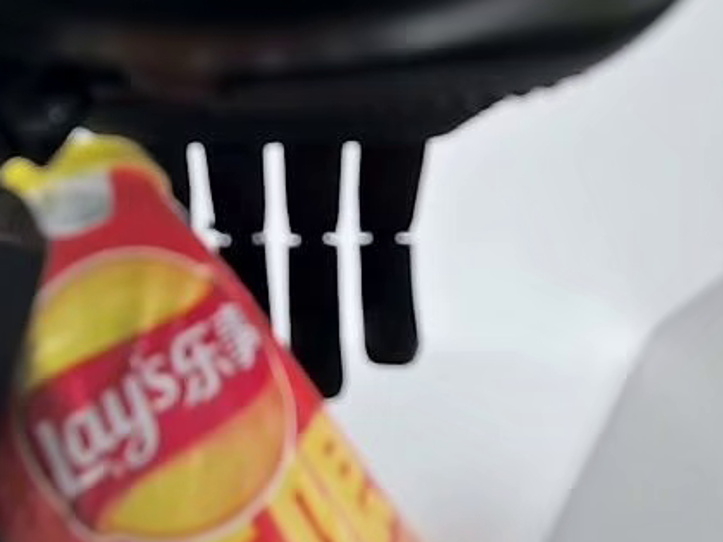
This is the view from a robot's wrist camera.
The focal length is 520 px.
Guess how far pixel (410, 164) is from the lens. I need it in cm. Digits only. 11.4
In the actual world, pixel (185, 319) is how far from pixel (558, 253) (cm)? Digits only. 65.2
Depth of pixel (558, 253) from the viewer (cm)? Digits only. 67.3
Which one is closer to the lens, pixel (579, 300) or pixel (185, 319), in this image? pixel (185, 319)
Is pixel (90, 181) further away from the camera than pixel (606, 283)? nope
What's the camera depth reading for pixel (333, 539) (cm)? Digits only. 8.1
